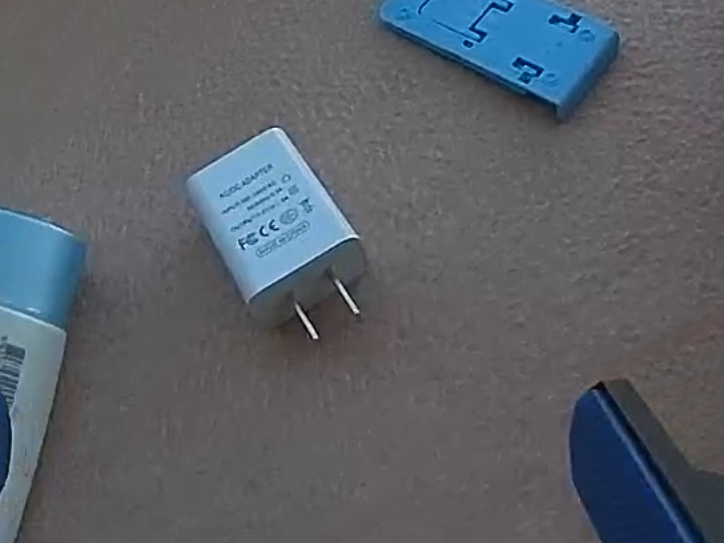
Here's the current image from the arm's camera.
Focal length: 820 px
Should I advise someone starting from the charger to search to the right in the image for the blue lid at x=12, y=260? no
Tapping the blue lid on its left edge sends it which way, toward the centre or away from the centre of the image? toward the centre
